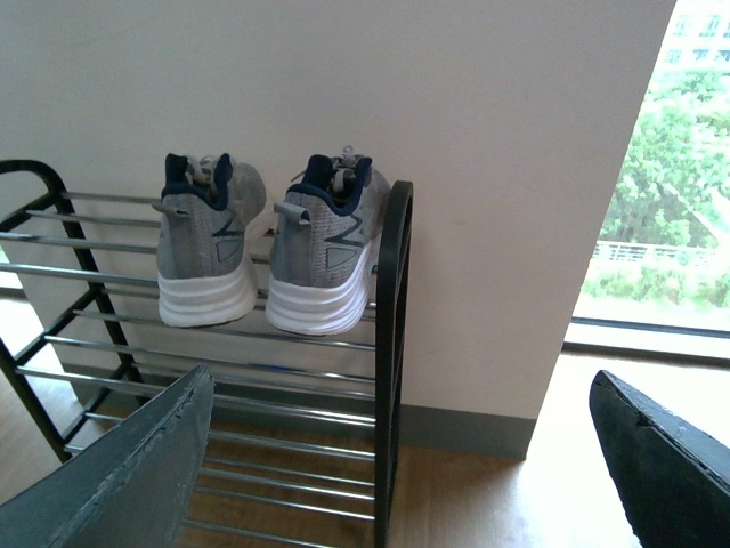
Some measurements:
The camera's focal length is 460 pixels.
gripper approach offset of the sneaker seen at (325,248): 237 mm
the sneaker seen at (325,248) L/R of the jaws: left
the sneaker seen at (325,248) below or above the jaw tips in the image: above
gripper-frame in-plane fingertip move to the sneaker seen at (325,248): 39 mm to the left and 84 mm down
